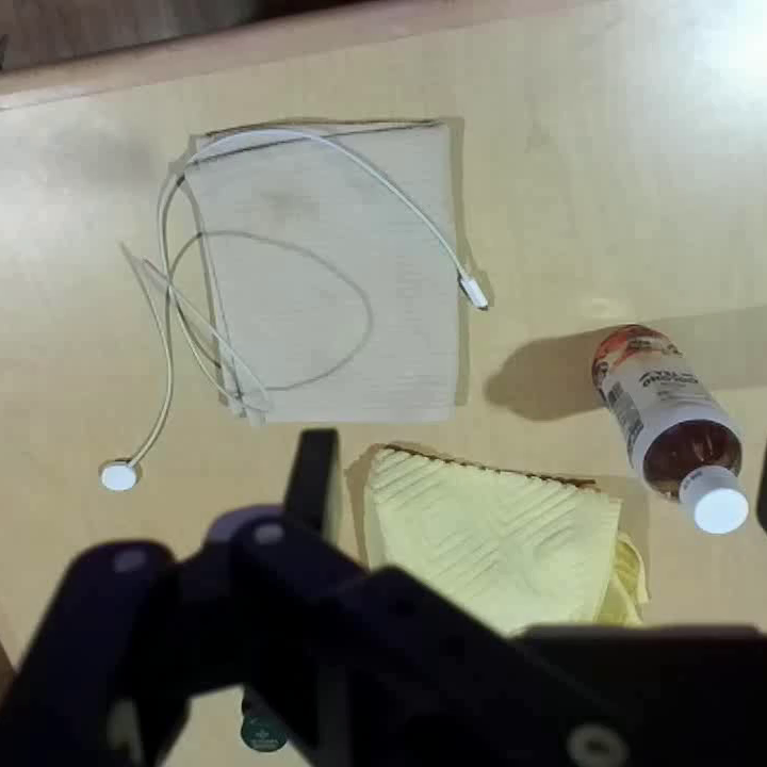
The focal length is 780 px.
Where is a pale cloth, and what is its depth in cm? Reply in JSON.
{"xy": [331, 275], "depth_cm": 57.8}
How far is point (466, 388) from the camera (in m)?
0.622
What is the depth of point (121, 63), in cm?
53.8
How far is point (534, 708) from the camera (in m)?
0.074
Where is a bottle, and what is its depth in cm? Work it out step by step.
Pixel: (682, 438)
Opposite edges: (631, 462), (715, 400)
Size in the image = √((715 − 631)² + (462 − 400)²) = 104 px
Physical size ≈ 6.3 cm
Depth = focal length × physical size ÷ size in the image = 780 × 6.3 ÷ 104 = 47.2 cm
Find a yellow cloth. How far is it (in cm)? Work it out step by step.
Pixel: (506, 536)
Opposite edges: (366, 525), (645, 579)
Size in the image = √((645 − 366)² + (579 − 525)²) = 284 px
Physical size ≈ 24.9 cm
Depth = focal length × physical size ÷ size in the image = 780 × 24.9 ÷ 284 = 68.4 cm
